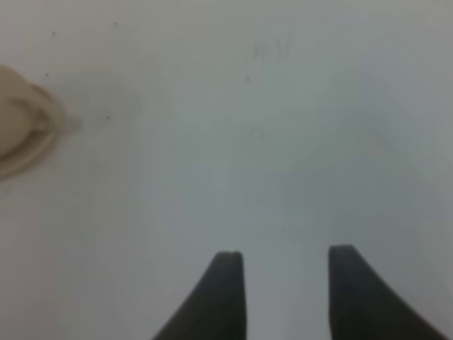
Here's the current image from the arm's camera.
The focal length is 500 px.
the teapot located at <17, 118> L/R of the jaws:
left
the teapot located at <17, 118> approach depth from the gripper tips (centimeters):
29.9
